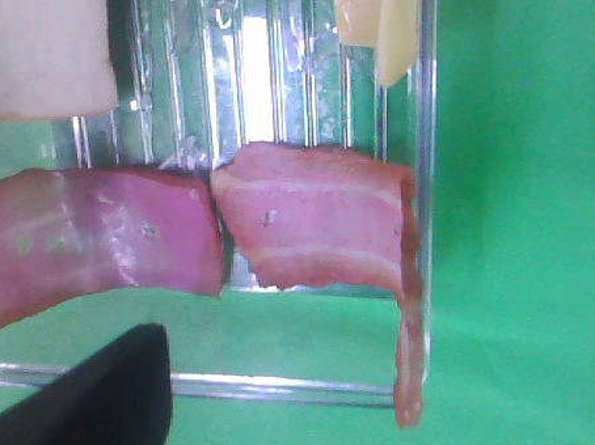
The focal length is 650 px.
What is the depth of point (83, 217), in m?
0.213
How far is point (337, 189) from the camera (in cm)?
21.0
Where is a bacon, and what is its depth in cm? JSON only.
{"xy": [59, 236], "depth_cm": 20.7}
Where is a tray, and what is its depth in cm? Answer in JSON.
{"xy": [228, 55], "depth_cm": 20.6}
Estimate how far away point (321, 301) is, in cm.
22.8
